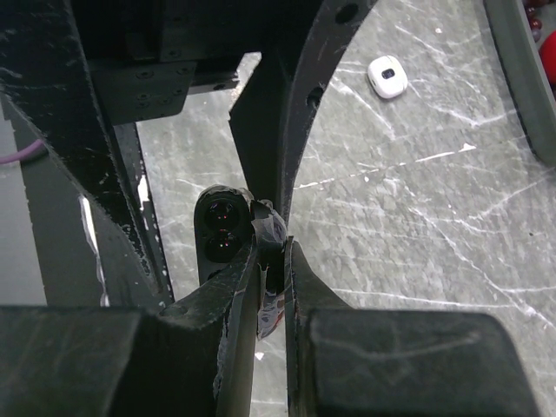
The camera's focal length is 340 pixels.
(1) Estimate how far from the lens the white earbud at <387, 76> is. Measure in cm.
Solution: 44
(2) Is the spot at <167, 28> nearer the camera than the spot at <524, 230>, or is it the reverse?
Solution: spot at <167, 28>
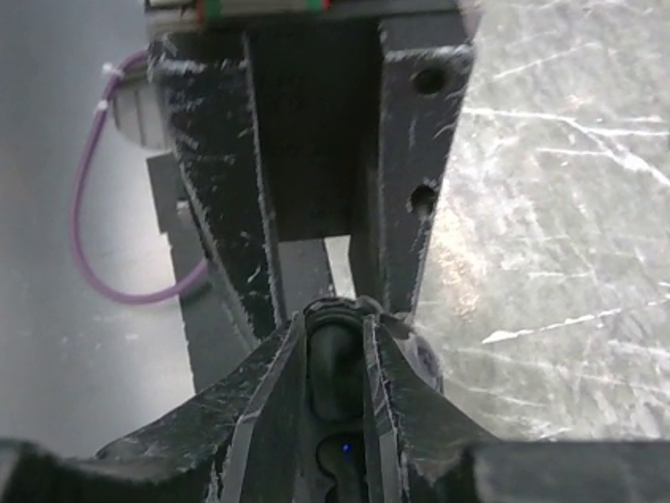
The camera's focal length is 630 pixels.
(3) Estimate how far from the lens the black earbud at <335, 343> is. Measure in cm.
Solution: 17
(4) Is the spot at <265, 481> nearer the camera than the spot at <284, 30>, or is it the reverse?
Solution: spot at <265, 481>
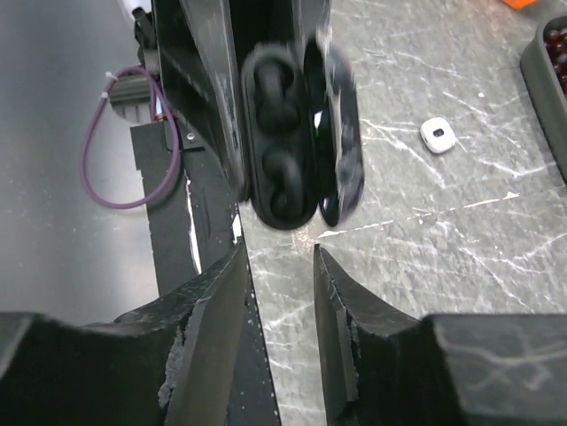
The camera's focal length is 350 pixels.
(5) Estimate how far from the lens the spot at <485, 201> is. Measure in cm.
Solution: 53
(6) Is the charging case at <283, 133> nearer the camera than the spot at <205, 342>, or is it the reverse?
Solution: spot at <205, 342>
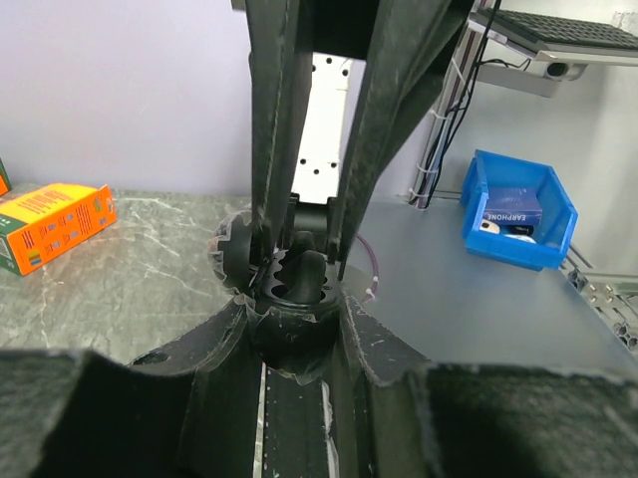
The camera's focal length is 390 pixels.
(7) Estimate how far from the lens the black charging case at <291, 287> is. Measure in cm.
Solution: 12
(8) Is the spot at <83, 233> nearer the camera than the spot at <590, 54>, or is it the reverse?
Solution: spot at <590, 54>
